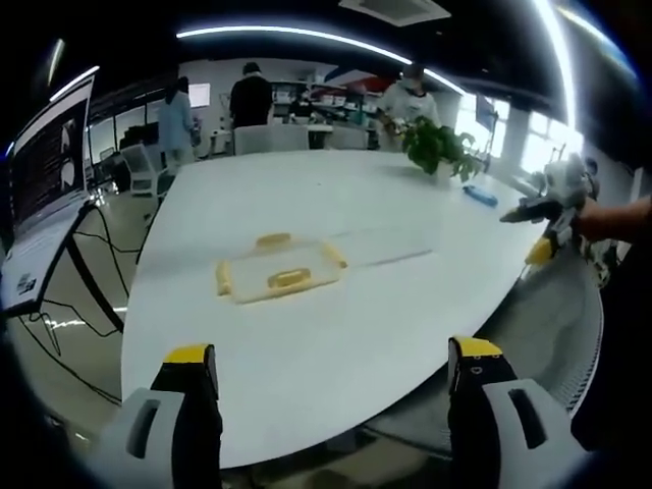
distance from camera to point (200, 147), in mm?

Around 3369 mm.

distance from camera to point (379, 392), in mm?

Around 189 mm.

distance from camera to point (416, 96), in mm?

Around 1305 mm.

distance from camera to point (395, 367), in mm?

Around 216 mm.

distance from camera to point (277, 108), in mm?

Around 4125 mm.

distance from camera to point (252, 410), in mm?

Around 158 mm.

